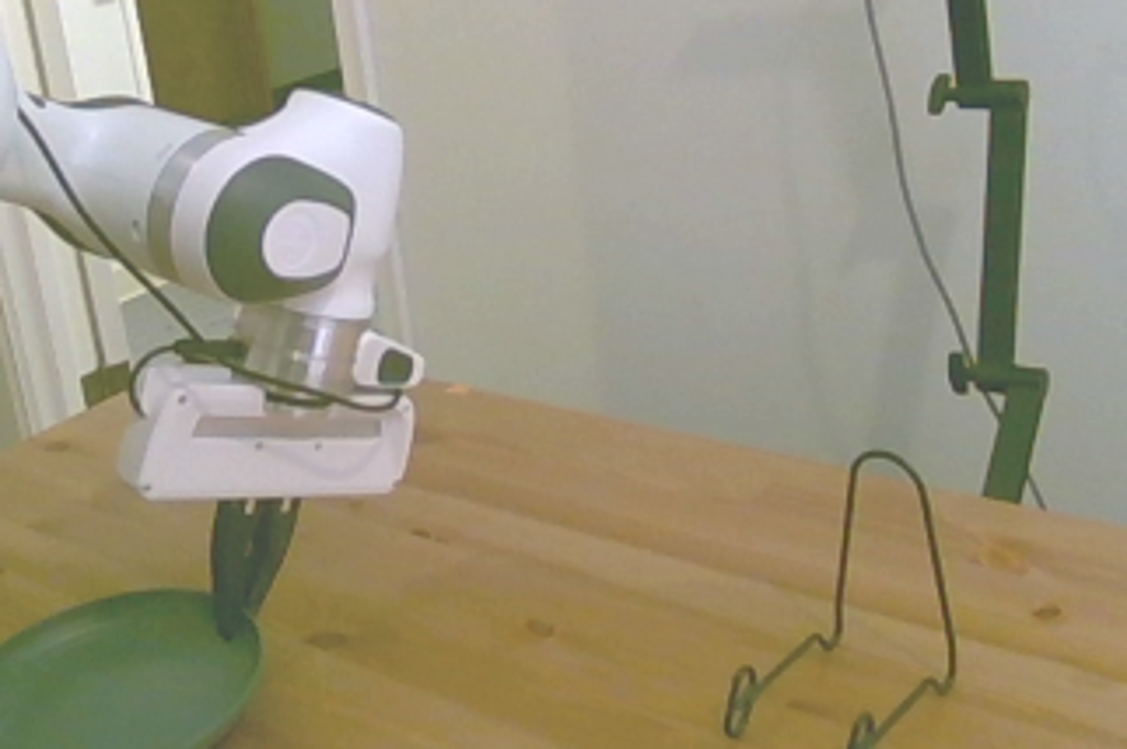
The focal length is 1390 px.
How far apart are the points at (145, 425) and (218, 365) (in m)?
0.056
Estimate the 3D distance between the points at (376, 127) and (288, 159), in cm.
7.8
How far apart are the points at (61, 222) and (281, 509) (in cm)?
23.0
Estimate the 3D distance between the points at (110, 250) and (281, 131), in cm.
12.2
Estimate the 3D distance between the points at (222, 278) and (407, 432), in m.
0.222
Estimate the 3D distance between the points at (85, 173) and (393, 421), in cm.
26.3
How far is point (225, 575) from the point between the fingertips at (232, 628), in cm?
4.0
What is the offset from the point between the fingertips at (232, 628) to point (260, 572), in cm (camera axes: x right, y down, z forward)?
1.9, -3.8, -0.9
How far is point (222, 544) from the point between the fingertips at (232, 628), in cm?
5.9
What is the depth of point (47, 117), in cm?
76.7
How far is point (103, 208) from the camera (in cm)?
78.6
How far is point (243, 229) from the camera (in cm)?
74.0
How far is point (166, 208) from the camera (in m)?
0.755
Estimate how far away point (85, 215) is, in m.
0.796
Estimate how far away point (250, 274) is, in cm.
74.9
